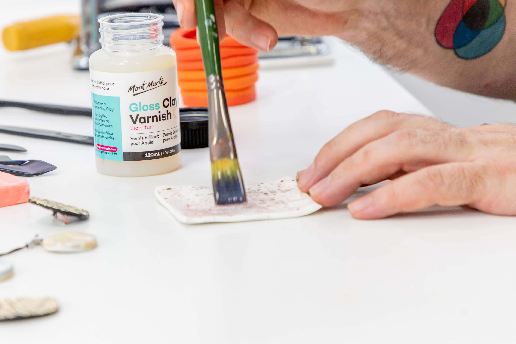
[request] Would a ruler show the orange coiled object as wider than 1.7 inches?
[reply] yes
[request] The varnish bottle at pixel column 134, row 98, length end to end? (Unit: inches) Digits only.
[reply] 3.7
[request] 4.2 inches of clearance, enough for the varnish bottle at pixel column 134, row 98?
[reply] yes
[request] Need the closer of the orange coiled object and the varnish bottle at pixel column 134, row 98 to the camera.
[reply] varnish bottle
